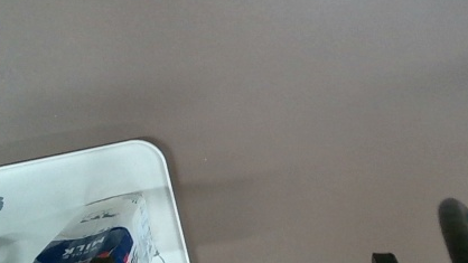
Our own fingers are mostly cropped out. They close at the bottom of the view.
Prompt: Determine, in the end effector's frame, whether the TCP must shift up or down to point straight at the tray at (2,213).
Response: down

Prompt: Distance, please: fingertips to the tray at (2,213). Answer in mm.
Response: roughly 447 millimetres

